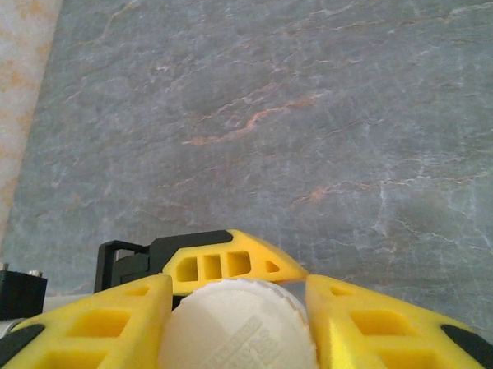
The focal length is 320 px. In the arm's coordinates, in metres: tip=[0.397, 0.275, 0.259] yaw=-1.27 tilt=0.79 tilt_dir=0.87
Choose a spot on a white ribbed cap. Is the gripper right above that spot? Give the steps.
White ribbed cap: pixel (241, 323)
Where the gripper would land: (241, 289)
Error right in the picture: about 0.007 m
Error up in the picture: about -0.005 m
Picture right, in the arm's axes = (cos(yaw), sin(yaw)) = (cos(-1.27), sin(-1.27)) = (0.296, -0.955)
Picture up, in the arm's axes = (-sin(yaw), cos(yaw)) = (0.955, 0.296)
Move = error right * picture right + error up * picture up = 0.007 * (0.296, -0.955) + (-0.005) * (0.955, 0.296) = (-0.003, -0.008) m
New position = tip + move = (0.397, 0.275) + (-0.003, -0.008) = (0.394, 0.267) m
Length of the move = sqrt((-0.003)^2 + (-0.008)^2) = 0.009 m
Lined up (within 0.02 m)? 0.009 < 0.02, so yes
